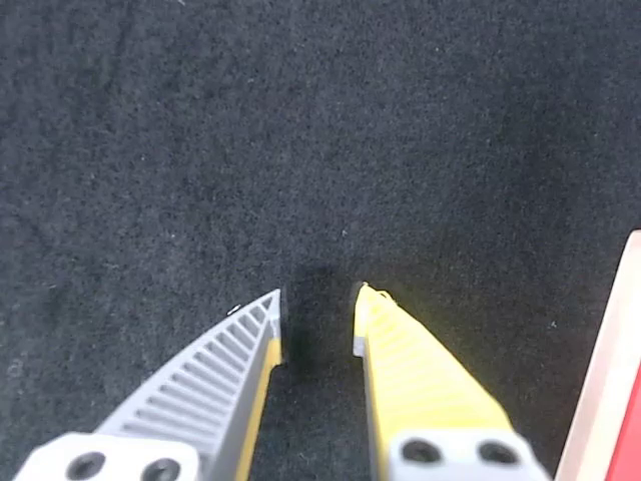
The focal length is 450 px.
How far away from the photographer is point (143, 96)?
135 millimetres

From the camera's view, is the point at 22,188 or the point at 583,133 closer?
the point at 22,188

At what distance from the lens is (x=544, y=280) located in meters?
0.15

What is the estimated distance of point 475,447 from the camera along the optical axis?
7.5 centimetres

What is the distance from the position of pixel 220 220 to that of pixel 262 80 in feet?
0.15

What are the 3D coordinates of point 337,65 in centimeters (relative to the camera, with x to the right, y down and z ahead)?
(0.8, -5.3, 14.2)

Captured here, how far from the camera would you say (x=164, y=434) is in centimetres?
7.7

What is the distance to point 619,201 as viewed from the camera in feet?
0.50

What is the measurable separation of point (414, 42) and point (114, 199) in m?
0.10

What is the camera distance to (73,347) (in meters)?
0.13

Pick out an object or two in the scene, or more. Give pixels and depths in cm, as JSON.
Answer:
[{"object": "tray", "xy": [601, 402], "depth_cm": 14.1}]

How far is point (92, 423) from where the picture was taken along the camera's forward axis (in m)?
0.13

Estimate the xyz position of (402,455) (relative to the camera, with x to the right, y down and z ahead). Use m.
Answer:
(0.015, 0.036, 0.075)

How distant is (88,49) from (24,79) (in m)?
0.02

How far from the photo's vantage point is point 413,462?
7.5 centimetres

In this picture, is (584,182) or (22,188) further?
(584,182)

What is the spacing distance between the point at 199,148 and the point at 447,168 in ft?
0.26
